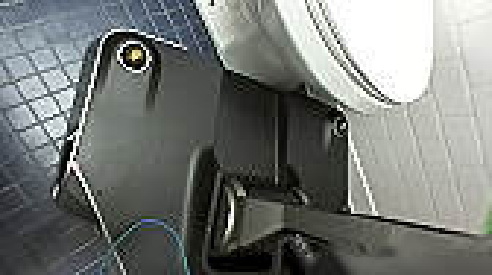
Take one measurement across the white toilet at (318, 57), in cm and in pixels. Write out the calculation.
True size ≈ 55.4 cm
Edges: (221, 57), (431, 57)
Size in the image = 431 - 221 = 210 px
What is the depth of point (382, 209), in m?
1.07
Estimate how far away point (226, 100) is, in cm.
58.6
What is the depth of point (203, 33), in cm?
82.9
